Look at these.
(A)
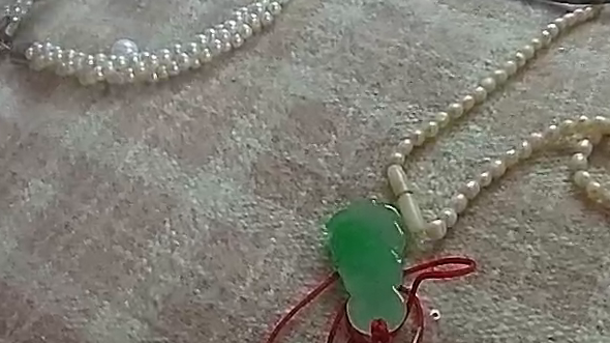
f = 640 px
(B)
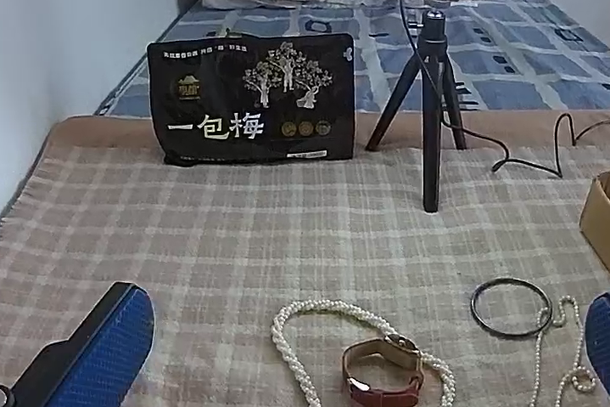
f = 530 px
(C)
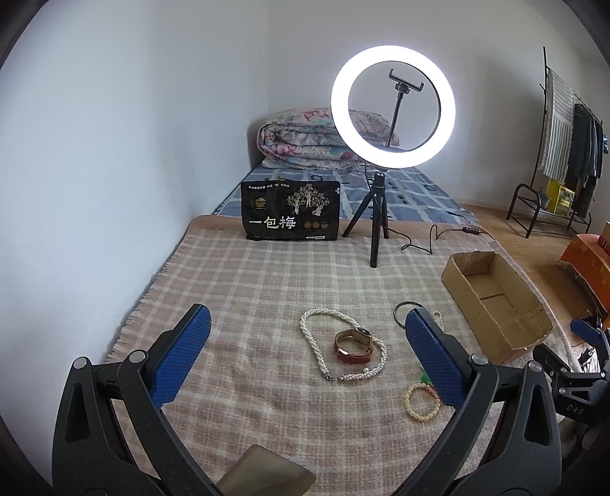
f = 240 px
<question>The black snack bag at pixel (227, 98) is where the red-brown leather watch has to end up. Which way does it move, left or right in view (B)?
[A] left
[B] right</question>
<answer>[A]</answer>
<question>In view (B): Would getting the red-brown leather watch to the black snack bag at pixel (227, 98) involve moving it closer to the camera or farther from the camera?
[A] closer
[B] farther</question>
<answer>[B]</answer>
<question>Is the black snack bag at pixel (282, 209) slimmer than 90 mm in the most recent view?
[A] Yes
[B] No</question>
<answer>[B]</answer>
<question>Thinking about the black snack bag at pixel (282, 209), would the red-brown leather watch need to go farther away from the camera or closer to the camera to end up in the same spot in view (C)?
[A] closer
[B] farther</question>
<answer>[B]</answer>
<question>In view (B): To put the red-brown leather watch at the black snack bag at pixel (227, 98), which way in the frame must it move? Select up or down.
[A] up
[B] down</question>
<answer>[A]</answer>
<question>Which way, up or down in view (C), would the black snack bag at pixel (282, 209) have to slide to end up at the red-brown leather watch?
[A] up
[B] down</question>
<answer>[B]</answer>
